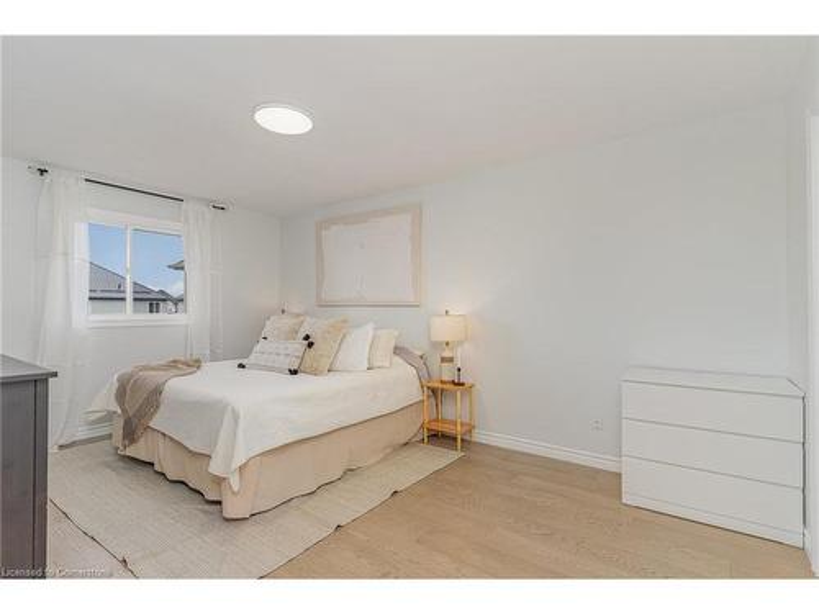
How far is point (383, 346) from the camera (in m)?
3.428
